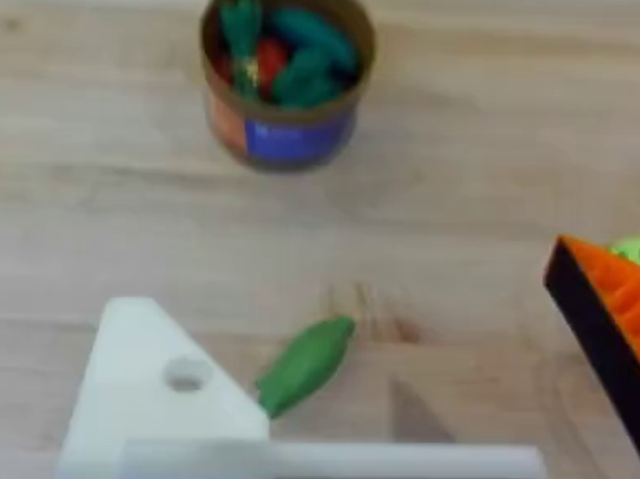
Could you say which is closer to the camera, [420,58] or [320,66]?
[320,66]

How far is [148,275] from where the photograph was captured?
18.35 inches

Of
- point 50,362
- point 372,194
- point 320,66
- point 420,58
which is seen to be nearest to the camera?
point 50,362

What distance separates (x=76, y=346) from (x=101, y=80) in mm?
249

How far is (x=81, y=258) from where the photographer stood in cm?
46.5

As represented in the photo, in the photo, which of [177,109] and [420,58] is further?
[420,58]

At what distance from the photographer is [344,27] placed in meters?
0.492

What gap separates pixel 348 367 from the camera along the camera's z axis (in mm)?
457

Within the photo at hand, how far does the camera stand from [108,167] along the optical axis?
50.2cm

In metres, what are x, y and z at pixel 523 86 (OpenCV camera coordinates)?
(0.192, -0.146, 0.591)

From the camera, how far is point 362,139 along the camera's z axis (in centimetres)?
54.5

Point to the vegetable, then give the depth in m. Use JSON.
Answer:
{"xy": [305, 360], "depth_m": 0.420}

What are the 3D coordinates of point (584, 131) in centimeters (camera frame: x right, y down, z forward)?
(24.2, -10.0, 57.8)

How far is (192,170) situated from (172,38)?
14.8 cm

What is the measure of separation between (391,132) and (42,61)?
329mm

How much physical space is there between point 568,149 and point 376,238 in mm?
205

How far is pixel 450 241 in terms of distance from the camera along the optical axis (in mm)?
513

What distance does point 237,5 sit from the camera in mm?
474
